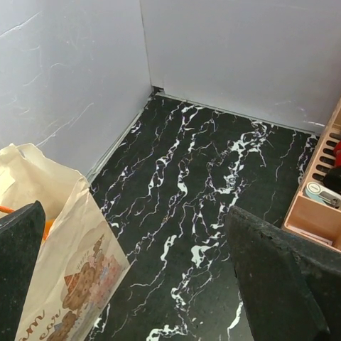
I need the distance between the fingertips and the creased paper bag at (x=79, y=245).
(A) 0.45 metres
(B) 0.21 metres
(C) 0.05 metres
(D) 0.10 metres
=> (B) 0.21 metres
